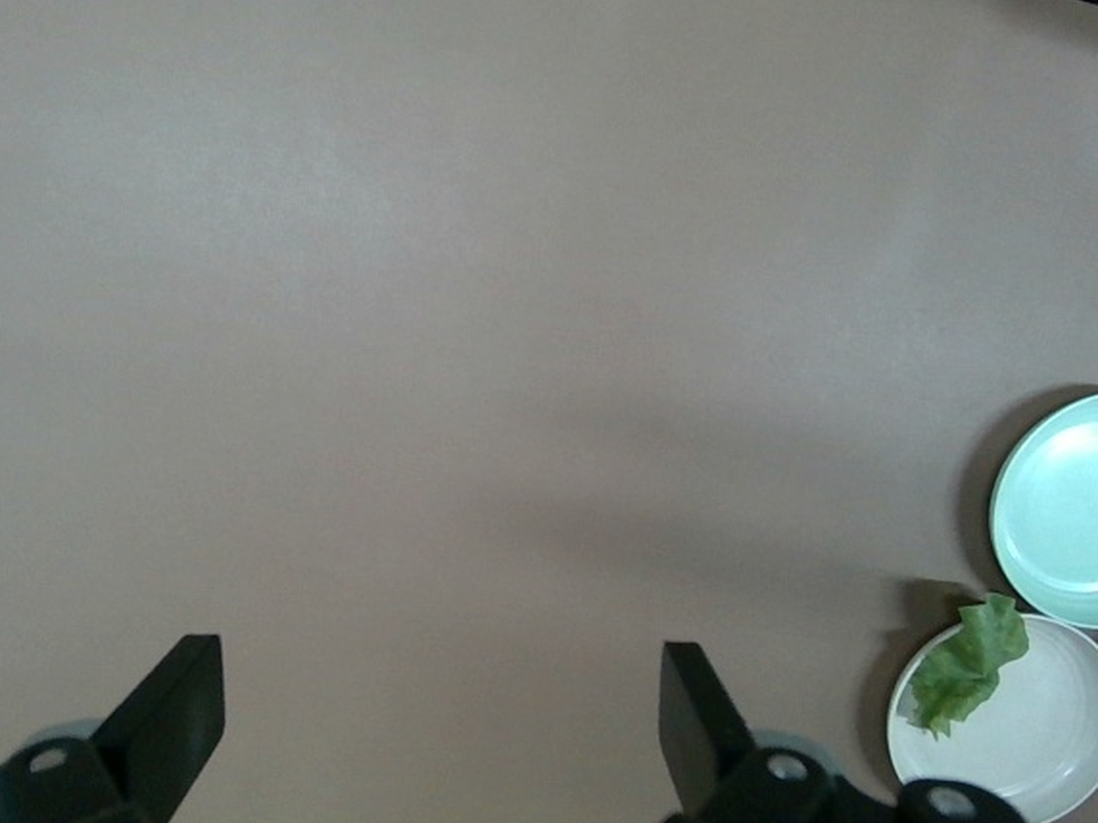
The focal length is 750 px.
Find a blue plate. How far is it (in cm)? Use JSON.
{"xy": [1045, 499], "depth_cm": 60.2}
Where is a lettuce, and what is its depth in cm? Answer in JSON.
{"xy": [954, 678], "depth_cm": 58.8}
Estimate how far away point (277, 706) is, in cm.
63.3
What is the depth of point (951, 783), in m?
0.099
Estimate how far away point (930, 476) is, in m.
0.610
